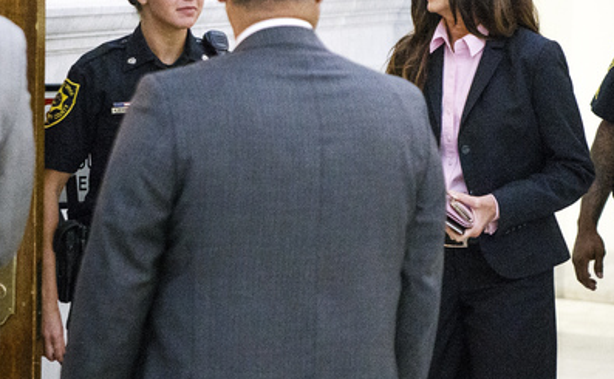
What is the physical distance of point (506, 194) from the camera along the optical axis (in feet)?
21.1

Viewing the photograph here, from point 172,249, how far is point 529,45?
2.58 metres

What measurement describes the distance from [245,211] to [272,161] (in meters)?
0.09

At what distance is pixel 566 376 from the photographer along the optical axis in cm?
1302

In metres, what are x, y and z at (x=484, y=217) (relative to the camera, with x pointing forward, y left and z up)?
(6.37, -0.41, -0.06)

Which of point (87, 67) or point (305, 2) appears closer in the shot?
point (305, 2)

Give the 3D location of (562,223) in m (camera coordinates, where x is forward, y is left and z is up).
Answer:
(16.36, -1.50, -0.20)

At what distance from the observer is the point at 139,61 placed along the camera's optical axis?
23.5 ft

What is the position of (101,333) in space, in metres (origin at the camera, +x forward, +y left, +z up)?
(4.26, 0.31, -0.22)

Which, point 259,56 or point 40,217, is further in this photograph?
point 40,217

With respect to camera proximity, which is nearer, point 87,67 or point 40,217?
point 40,217

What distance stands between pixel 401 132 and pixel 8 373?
55.3 inches

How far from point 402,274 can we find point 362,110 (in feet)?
1.34

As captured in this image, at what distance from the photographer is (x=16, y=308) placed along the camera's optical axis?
18.0ft

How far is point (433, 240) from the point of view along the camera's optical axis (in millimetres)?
4654

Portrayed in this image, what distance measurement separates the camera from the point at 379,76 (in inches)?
176

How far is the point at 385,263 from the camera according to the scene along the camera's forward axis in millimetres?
4445

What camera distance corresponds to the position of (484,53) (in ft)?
22.0

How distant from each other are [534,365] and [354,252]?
94.7 inches

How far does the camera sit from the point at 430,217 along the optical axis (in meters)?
4.61

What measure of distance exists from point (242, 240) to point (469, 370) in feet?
8.96

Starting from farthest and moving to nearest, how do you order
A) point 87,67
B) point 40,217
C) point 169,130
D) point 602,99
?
point 602,99 → point 87,67 → point 40,217 → point 169,130

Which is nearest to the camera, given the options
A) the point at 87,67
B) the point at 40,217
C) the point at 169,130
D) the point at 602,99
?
the point at 169,130
